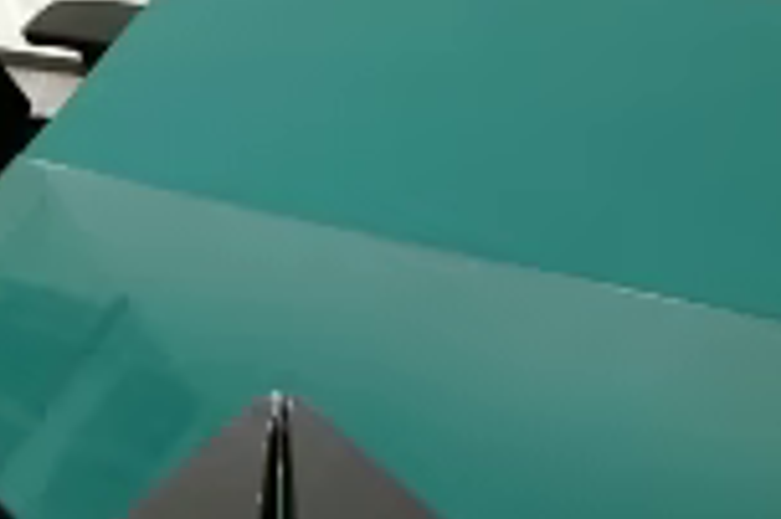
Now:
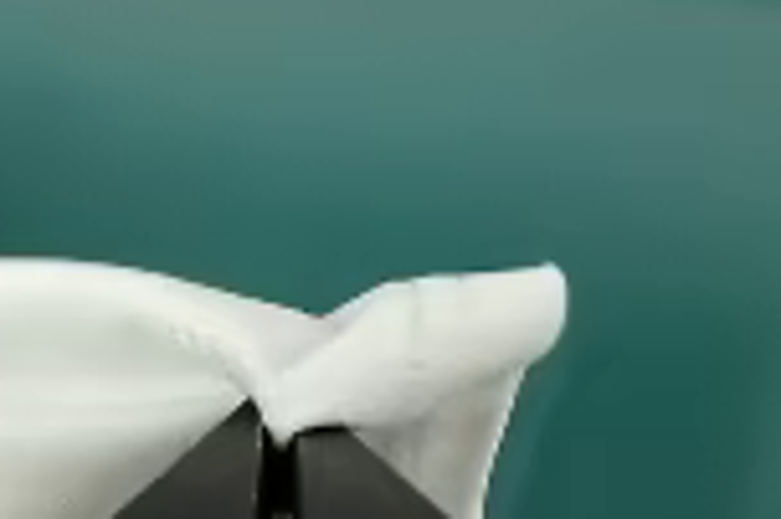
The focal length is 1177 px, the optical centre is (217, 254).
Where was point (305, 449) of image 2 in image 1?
on the gripper
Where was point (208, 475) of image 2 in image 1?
on the gripper
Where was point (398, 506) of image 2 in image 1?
on the gripper
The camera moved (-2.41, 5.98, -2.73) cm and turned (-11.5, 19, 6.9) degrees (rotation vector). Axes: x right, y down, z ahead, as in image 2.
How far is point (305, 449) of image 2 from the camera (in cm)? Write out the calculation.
Same point in image 1: it moves with the camera, so can't triangulate
Estimated depth ≈ 14.5 cm
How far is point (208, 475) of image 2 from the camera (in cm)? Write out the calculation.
Same point in image 1: it moves with the camera, so can't triangulate
Estimated depth ≈ 13.6 cm
